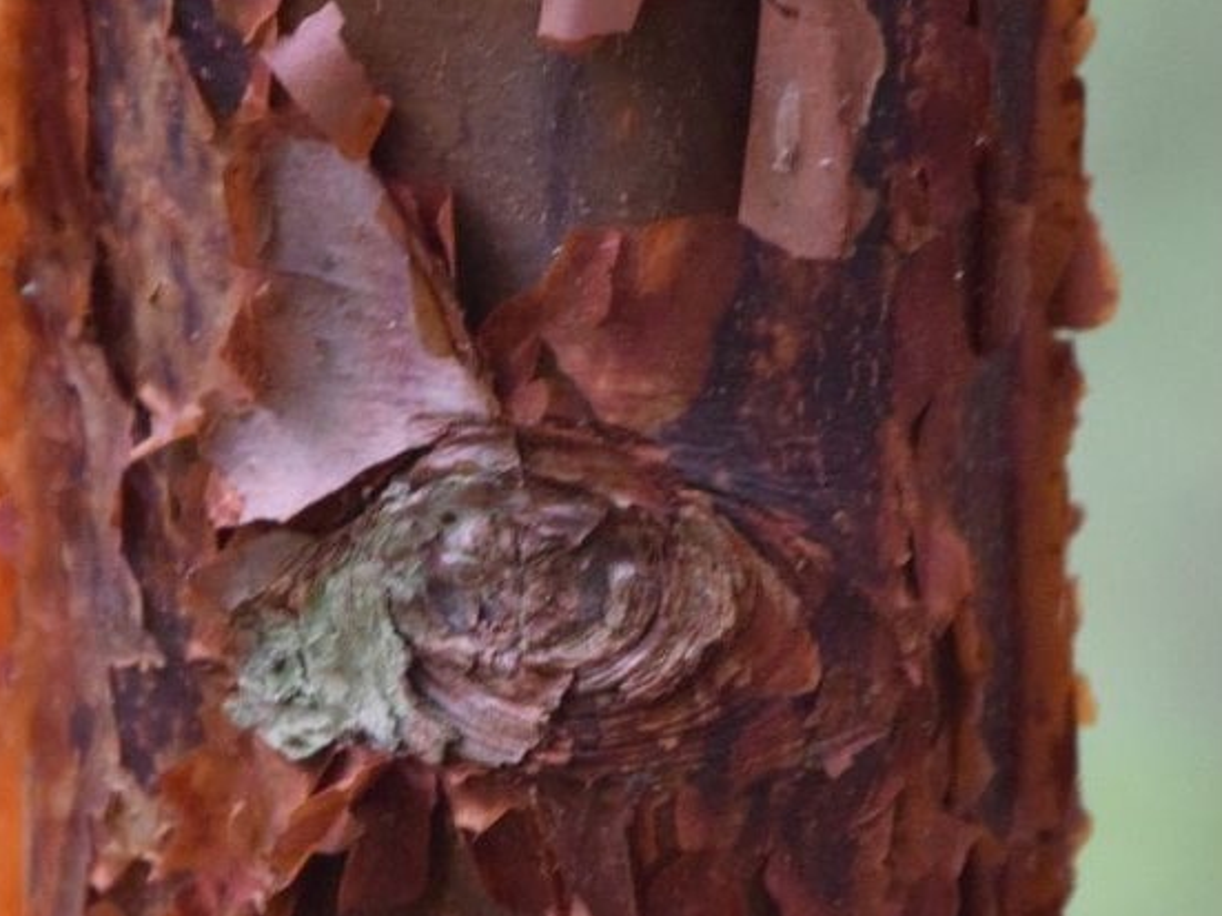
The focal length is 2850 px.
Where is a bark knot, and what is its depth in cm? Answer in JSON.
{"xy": [517, 613], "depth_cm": 25.8}
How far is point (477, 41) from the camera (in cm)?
26.0
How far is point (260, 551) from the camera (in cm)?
26.6
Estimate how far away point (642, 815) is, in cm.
26.5
